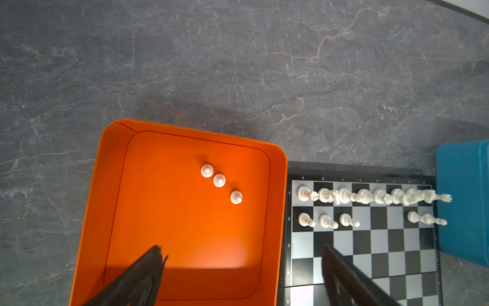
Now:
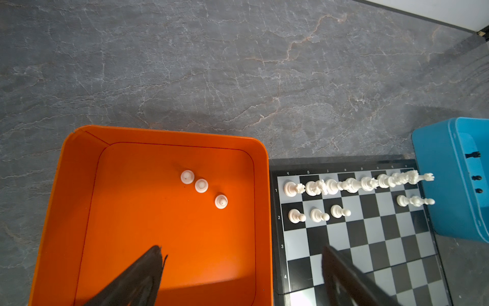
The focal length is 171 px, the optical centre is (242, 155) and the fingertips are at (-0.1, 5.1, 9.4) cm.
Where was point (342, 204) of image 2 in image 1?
[352, 213]
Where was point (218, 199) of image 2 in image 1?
[233, 195]
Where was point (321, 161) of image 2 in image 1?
[337, 168]
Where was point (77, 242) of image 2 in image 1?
[109, 220]
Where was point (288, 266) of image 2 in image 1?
[292, 263]
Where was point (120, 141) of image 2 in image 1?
[147, 130]
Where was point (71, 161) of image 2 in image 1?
[107, 150]
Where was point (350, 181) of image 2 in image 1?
[363, 193]
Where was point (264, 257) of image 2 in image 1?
[272, 255]
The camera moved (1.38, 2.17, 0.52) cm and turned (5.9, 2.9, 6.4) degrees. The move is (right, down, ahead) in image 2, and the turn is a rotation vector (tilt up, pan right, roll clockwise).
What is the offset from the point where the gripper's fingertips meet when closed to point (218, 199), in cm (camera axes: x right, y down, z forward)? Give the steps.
Same point in image 1: (233, 195)
Lens distortion: small
Without the rotation = (233, 195) rotated by (-5.9, -2.9, -6.4) degrees = (230, 216)
Disparity in y = 216 - 199 = 17 px
Pixels from centre = 216 - 155 = 61 px
Depth = (focal length * move down - pixels from centre * move ahead) / disparity = (171 * 2.17 - 61 * 0.52) / 17 = (371.07 - 31.72) / 17 = 339.35 / 17 = 20.0 cm
Right of the camera ≈ -2.9 cm
Down from the camera ≈ 4.8 cm
Offset = (right, down, depth) - fingertips = (-2.9, 4.8, 20.0) - (-0.1, 5.1, 9.4) = (-2.8, -0.3, 10.6) cm
Would the fingertips close on that exact spot? no
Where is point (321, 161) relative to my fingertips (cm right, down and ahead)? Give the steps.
Same point in image 1: (337, 168)
Lens distortion: small
Without the rotation = (337, 168) rotated by (-5.9, -2.9, -6.4) degrees = (329, 175)
Disparity in y = 175 - 161 = 14 px
Pixels from centre = 175 - 155 = 20 px
Depth = (focal length * move down - pixels from centre * move ahead) / disparity = (171 * 2.17 - 20 * 0.52) / 14 = (371.07 - 10.4) / 14 = 360.67 / 14 = 25.8 cm
Right of the camera = (x - centre x) * depth / focal length = (321 - 242) * 25.8 / 171 = 11.9 cm
Down from the camera = (y - centre y) * depth / focal length = (161 - 155) * 25.8 / 171 = 0.9 cm
Offset = (right, down, depth) - fingertips = (11.9, 0.9, 25.8) - (-0.1, 5.1, 9.4) = (12.0, -4.2, 16.4) cm
Would the fingertips close on that exact spot? no
